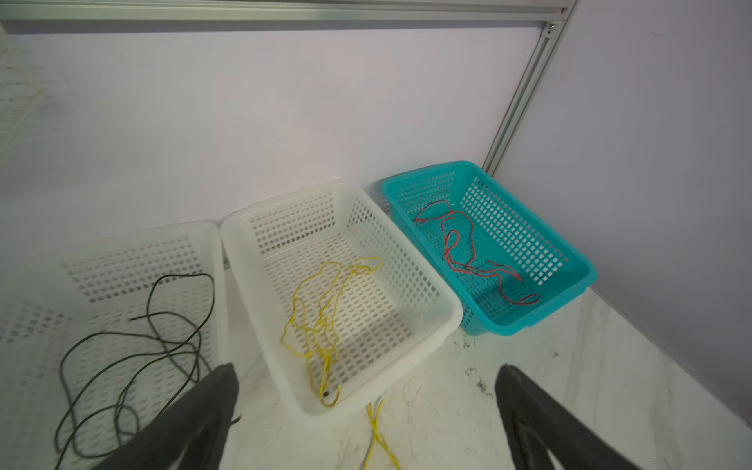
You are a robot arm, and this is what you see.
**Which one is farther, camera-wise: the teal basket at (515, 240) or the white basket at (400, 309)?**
The teal basket

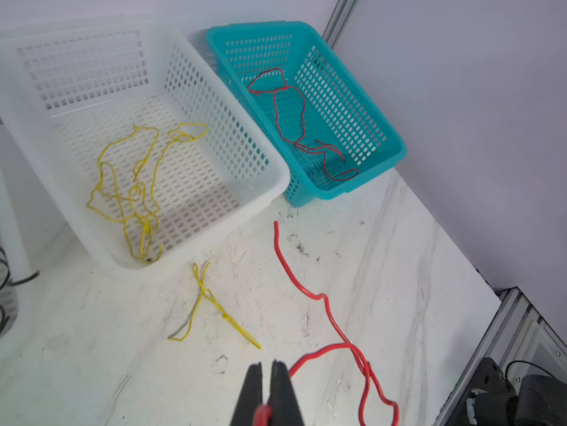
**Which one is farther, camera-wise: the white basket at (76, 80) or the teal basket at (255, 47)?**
The teal basket

